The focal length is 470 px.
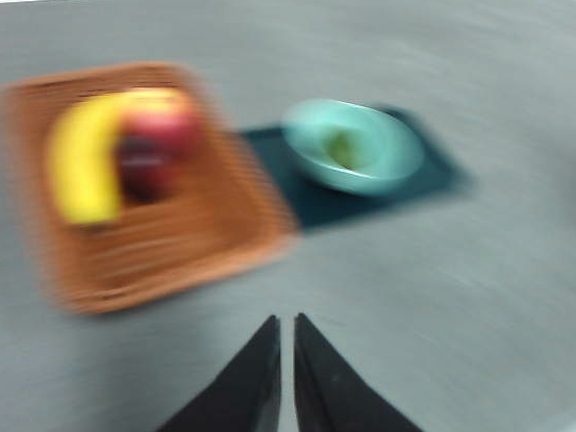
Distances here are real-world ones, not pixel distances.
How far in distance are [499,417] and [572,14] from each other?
913 mm

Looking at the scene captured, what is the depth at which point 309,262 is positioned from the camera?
0.47 m

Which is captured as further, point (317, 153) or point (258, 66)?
point (258, 66)

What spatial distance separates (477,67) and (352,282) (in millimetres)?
502

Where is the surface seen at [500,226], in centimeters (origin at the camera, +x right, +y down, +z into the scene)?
(24.1, 1.2, 53.9)

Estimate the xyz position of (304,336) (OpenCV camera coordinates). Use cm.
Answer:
(0.4, 2.7, 10.7)

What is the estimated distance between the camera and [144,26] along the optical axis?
0.71 metres

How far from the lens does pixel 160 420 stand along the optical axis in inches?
14.01

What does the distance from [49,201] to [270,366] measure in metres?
0.39

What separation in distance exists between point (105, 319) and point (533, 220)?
18.61 inches

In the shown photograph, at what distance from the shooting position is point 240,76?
665 mm

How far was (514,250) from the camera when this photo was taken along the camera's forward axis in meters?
0.52

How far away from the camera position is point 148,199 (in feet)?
1.52

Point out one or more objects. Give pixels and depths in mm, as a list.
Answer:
- banana (83, 163): 444 mm

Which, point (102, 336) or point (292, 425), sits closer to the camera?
point (292, 425)

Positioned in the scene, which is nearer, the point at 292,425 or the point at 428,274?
the point at 292,425

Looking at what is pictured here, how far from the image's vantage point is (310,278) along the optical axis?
45.8cm

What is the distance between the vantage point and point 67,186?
0.43 metres
